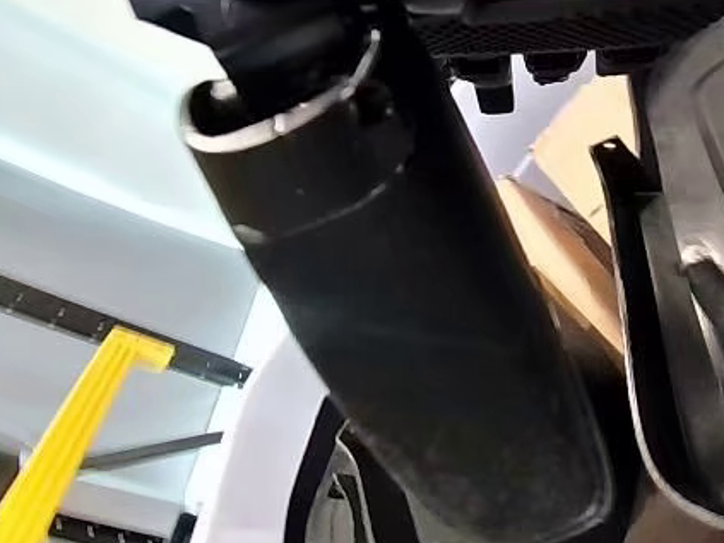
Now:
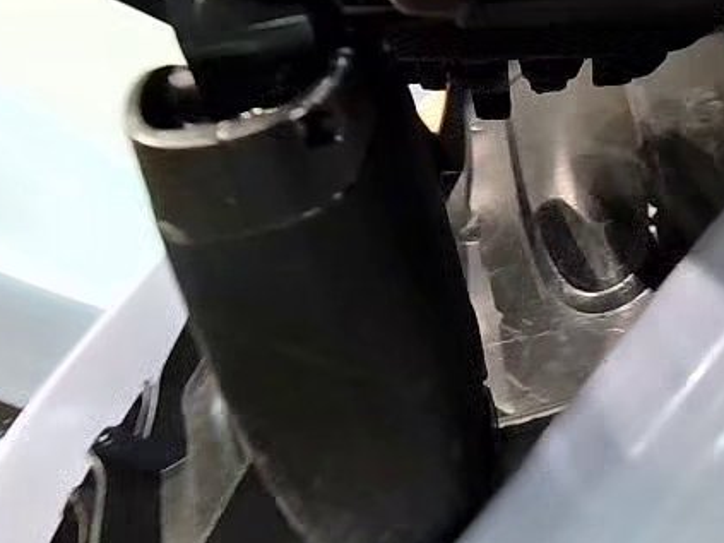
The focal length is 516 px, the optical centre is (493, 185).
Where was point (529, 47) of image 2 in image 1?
on the gripper
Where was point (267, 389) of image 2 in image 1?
on the gripper
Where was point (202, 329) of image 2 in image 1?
on the gripper
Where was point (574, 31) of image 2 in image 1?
on the gripper
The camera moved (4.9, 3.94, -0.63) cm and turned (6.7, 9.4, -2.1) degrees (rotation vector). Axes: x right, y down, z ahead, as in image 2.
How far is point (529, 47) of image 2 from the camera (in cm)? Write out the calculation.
In image 1: it moves with the camera, so can't triangulate
Depth by eye ≈ 7.5 cm
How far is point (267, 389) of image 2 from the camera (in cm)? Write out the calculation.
In image 1: it moves with the camera, so can't triangulate
Depth by eye ≈ 6.9 cm
